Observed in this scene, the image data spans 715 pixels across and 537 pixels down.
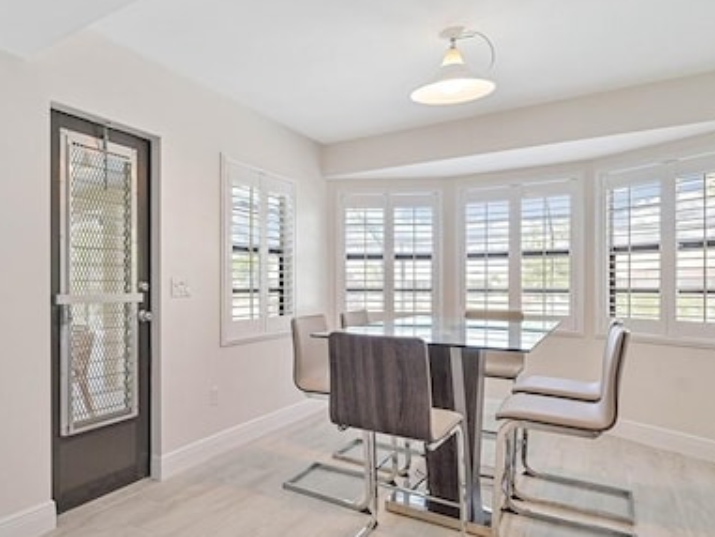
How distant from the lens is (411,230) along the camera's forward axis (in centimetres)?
519

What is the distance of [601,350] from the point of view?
4.55 meters

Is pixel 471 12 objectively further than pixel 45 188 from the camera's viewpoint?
Yes

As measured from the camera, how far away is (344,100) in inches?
153

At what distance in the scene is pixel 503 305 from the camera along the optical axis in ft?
16.2

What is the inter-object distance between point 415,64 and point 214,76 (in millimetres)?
1264

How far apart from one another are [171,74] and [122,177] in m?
0.78

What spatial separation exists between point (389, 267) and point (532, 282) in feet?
4.08

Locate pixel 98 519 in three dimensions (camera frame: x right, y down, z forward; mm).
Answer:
(-1309, 1274, 2342)

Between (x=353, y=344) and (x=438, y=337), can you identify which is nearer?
(x=353, y=344)

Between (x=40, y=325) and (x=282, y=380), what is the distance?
224cm

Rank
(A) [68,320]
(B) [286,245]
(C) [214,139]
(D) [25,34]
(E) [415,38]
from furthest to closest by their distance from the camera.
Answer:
(B) [286,245] → (C) [214,139] → (E) [415,38] → (A) [68,320] → (D) [25,34]

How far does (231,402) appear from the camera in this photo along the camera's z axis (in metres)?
3.56

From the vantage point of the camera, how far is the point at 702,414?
396 centimetres

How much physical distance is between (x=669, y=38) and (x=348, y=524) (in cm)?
312

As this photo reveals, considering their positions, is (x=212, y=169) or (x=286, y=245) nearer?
(x=212, y=169)

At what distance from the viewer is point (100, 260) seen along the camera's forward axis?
2.65 m

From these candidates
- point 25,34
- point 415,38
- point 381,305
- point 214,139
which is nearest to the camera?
point 25,34

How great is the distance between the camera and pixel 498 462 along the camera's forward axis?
245cm

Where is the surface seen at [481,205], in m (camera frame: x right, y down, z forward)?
(1.09, -0.57, 5.09)

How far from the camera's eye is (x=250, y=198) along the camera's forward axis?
153 inches

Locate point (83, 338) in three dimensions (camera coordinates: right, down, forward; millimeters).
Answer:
(-1482, 379, 2539)

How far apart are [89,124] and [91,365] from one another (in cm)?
133
